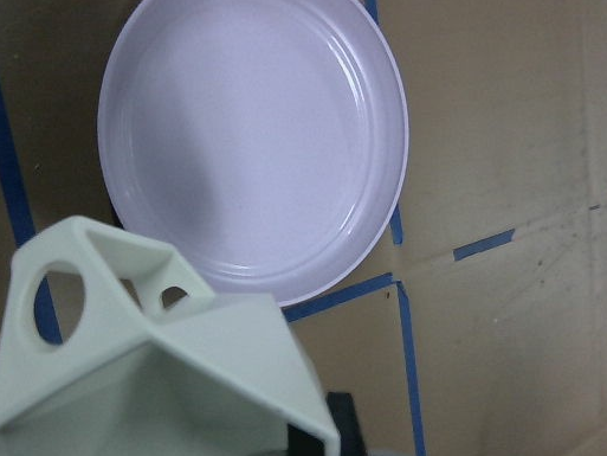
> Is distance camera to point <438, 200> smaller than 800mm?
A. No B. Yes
B. Yes
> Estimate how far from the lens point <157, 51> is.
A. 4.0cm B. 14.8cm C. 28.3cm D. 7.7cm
C. 28.3cm
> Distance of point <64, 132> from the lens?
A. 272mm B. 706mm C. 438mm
A. 272mm
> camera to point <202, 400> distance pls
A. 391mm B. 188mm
B. 188mm
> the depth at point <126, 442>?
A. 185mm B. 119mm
A. 185mm
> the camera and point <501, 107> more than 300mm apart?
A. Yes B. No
A. Yes
